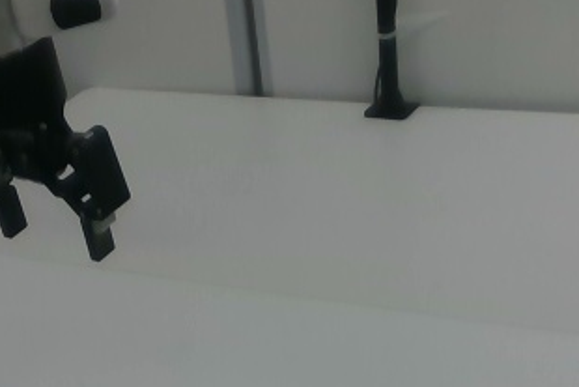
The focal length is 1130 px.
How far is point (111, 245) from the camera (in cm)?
83.6
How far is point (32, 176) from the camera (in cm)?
82.3
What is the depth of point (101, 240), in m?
0.83
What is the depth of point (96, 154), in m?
0.78
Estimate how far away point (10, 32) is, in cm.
73.0
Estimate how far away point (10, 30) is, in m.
0.73
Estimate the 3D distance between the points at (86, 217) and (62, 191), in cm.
2.6
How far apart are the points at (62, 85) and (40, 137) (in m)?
0.04
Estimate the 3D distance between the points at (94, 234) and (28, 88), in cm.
11.9
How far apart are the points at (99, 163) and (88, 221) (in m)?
0.05
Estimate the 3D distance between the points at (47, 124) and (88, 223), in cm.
7.9
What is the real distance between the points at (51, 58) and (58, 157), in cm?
6.8
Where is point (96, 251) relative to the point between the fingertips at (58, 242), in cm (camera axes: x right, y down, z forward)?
3.3, 1.0, -3.8
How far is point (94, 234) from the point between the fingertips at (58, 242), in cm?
5.5
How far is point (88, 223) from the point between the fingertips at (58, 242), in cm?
6.0
